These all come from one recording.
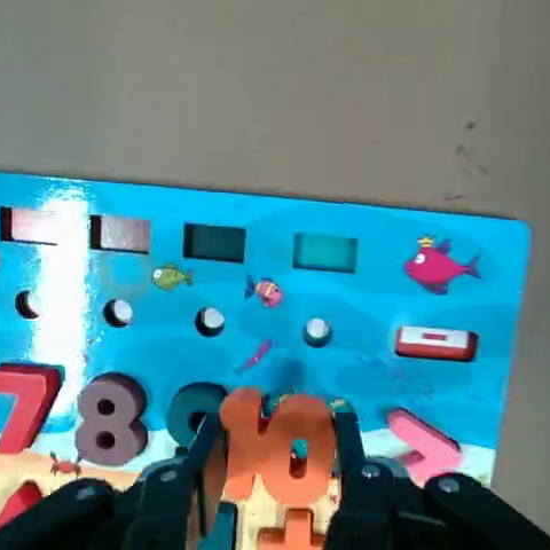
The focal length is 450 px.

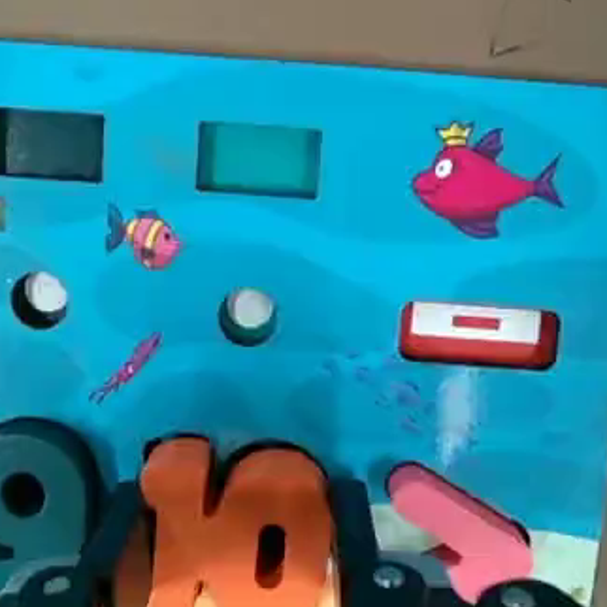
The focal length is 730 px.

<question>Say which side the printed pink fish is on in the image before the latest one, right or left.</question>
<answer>right</answer>
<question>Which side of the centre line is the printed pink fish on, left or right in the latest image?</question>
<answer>left</answer>
